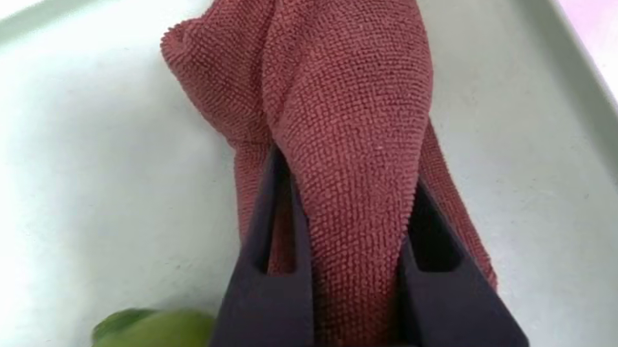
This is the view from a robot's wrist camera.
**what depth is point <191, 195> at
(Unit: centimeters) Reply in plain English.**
Point <191, 195> lies at roughly 16.1 cm from the camera.

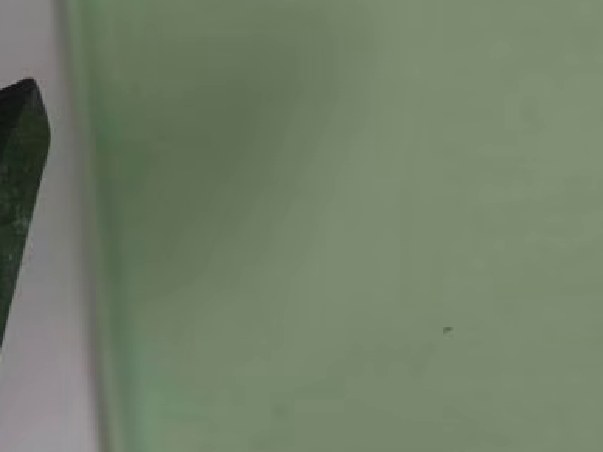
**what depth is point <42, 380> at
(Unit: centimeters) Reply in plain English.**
Point <42, 380> lies at roughly 27.3 cm from the camera.

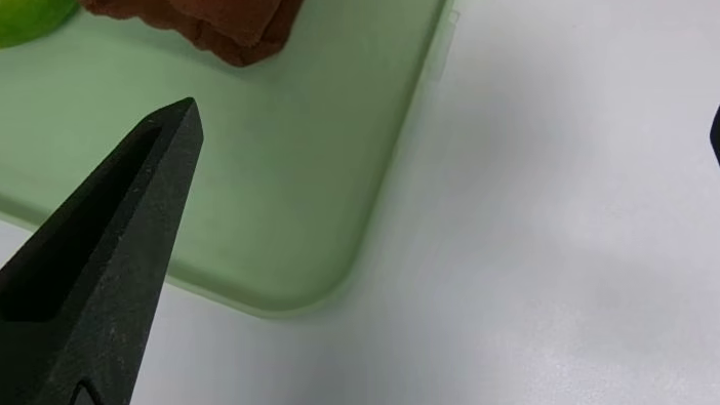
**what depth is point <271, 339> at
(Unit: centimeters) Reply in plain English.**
Point <271, 339> lies at roughly 26.8 cm from the camera.

